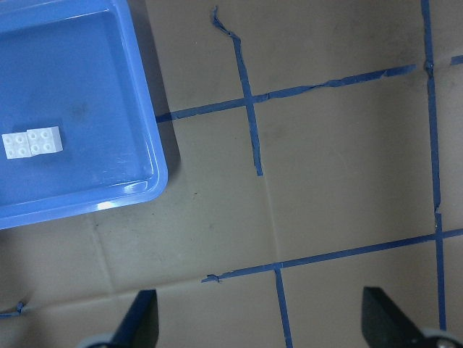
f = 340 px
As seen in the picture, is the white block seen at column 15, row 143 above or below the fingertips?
above

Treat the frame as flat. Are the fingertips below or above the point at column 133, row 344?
above

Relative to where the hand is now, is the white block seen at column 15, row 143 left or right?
left

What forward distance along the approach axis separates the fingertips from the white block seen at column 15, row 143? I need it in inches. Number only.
10.8

